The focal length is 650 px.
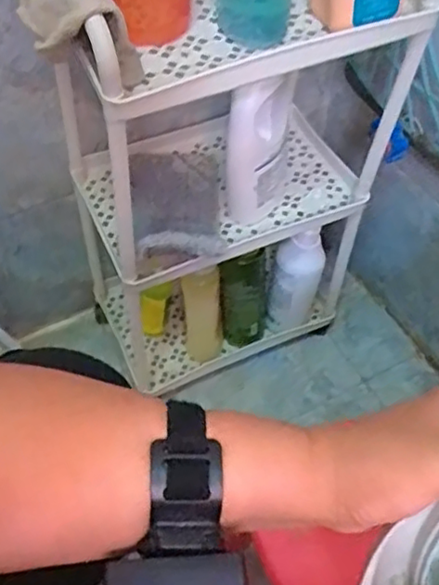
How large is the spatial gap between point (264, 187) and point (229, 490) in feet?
1.47

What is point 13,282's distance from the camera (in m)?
0.87

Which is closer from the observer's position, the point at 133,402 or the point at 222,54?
the point at 133,402

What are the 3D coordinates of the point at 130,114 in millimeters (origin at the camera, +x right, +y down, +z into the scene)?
(-68, -136, 487)

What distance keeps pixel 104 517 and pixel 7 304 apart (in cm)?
63.7

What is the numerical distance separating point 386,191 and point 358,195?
181 mm

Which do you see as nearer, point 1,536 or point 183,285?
point 1,536

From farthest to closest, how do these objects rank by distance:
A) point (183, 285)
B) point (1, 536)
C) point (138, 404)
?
1. point (183, 285)
2. point (138, 404)
3. point (1, 536)

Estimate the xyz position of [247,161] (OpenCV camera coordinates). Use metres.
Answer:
(0.029, -0.139, 0.686)

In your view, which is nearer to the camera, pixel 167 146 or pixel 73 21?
pixel 73 21

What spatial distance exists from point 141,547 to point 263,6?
1.534 feet

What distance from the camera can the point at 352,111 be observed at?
946mm

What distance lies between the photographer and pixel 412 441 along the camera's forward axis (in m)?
0.33

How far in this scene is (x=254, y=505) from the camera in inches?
13.11

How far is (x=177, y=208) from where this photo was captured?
0.76 m

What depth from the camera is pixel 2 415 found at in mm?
324

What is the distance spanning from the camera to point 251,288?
34.74 inches

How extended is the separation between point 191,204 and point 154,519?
0.49m

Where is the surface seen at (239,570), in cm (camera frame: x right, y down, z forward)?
(0.9, 13.1, 31.8)

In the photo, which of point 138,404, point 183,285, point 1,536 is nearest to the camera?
point 1,536

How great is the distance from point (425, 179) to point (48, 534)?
0.68 meters

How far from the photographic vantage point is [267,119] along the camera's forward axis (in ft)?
2.17

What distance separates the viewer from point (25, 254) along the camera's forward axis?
0.84m
